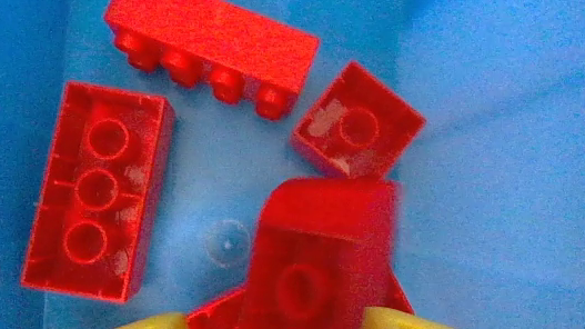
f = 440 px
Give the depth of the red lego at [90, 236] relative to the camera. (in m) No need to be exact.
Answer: Its depth is about 0.14 m.
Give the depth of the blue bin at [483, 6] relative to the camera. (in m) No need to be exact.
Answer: Its depth is about 0.11 m.
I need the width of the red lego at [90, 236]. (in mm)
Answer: Something like 34 mm.
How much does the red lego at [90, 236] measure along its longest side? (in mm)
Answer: around 63 mm
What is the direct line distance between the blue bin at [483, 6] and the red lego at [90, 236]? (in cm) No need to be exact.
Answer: Around 13 cm, point to point.
